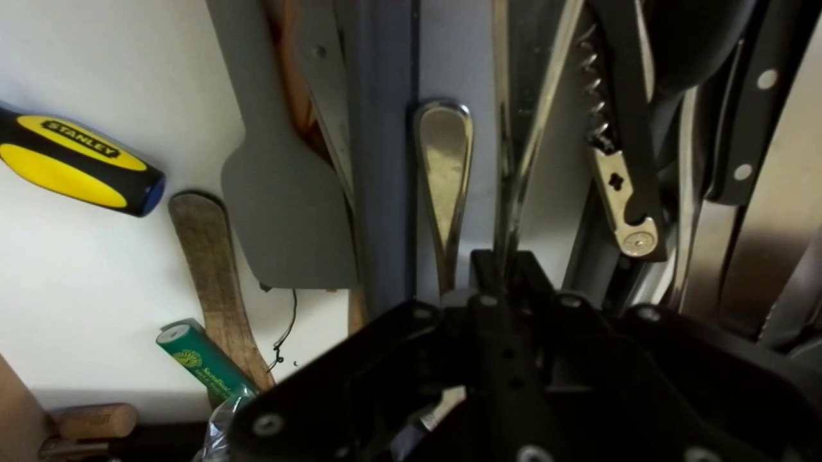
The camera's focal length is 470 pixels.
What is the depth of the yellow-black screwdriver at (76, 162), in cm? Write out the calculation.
True size: about 3.0 cm
Endpoints: (64, 195), (89, 129)
Size in pixels = sqrt((89 - 64)^2 + (195 - 129)^2) = 71 px
Depth = focal length * true size / size in pixels = 470 * 3.0 / 71 = 19.9 cm
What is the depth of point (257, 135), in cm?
19.5
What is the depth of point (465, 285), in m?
0.255
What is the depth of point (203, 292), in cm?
26.9
